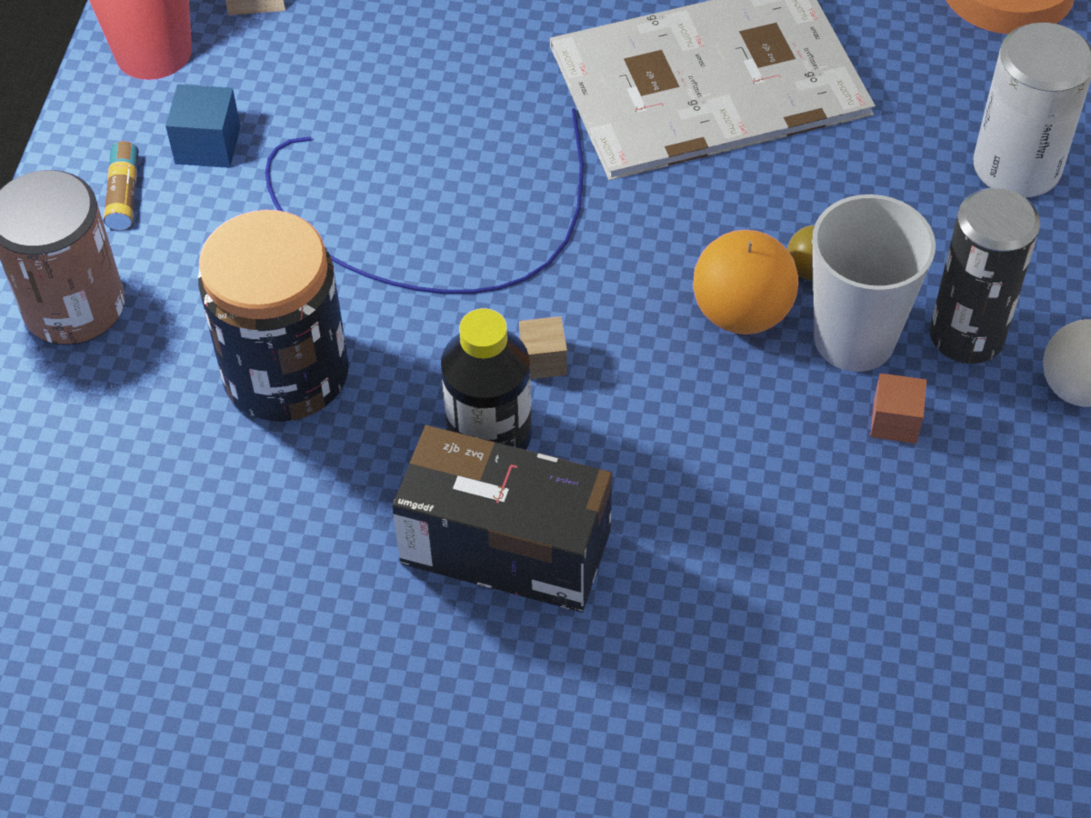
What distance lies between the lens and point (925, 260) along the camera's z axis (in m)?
1.324

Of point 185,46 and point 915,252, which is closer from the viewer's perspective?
point 915,252

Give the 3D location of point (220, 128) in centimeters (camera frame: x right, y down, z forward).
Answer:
(-24.0, -20.7, 146.8)

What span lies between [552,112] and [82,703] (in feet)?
1.906

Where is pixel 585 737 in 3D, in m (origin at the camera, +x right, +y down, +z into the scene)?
(0.025, 0.204, 1.234)

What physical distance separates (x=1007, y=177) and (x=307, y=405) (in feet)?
1.765

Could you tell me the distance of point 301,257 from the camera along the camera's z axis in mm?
1285

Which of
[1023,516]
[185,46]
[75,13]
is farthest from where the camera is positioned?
[75,13]

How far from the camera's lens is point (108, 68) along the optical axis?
5.124 ft

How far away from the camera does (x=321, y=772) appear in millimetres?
1223

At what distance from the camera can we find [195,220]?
4.834ft

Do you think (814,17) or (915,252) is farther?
(814,17)

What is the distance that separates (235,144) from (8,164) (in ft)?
4.314

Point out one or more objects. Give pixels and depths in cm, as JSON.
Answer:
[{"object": "can", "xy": [58, 257], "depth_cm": 132.8}]

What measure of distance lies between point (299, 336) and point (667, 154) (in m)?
0.350

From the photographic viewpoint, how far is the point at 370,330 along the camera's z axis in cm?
141.4

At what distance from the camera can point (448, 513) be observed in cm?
124.1

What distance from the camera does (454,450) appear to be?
126.7 centimetres
